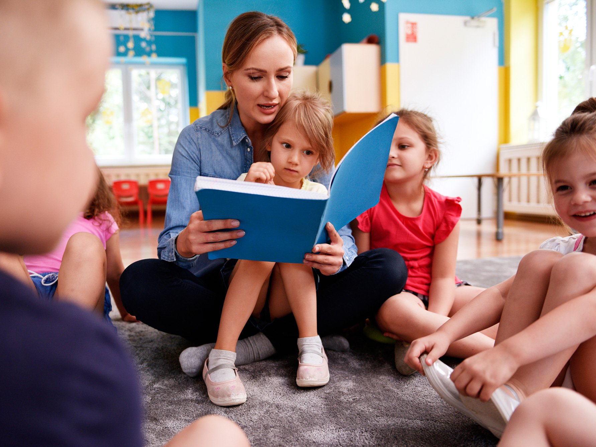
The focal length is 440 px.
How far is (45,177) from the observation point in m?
0.26

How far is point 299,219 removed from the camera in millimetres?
742

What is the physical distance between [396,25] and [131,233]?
308 cm

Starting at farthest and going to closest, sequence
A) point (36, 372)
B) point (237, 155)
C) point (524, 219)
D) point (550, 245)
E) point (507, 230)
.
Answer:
point (524, 219)
point (507, 230)
point (237, 155)
point (550, 245)
point (36, 372)

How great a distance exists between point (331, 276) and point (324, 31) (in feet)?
15.5

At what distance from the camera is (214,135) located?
1.12 m

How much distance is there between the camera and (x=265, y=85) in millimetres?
1049

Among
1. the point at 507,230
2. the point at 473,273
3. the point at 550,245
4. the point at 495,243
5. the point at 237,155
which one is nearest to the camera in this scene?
the point at 550,245

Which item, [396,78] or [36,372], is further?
[396,78]

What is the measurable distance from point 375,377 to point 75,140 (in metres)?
0.84

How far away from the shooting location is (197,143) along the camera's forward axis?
1.10 m

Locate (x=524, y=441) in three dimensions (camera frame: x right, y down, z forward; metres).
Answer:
(0.25, 0.24, 0.50)

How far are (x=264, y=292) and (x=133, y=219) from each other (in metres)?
4.68

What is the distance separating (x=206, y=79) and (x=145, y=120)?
138cm

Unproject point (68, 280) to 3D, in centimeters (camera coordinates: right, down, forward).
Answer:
(-49, 12, 93)

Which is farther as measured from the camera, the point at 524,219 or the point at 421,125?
the point at 524,219

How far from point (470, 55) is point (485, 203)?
1.44m

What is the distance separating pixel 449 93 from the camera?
4220 millimetres

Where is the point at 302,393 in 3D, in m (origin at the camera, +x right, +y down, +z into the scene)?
(0.01, 0.34, 0.88)

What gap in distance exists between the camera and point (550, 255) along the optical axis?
73 cm

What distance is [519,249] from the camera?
2594 millimetres

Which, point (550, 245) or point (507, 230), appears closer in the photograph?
point (550, 245)

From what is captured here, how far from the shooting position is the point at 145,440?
71 cm
